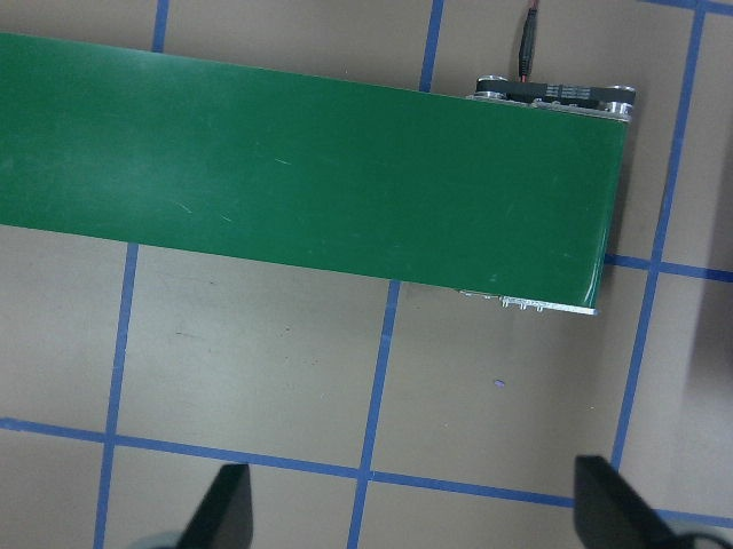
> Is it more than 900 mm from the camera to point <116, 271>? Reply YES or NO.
NO
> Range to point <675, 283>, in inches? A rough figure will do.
20 in
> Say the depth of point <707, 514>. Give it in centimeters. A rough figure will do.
52 cm
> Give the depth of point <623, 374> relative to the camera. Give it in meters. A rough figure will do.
0.51 m
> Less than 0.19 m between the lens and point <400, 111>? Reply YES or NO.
NO
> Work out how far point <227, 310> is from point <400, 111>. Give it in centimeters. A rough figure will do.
24 cm
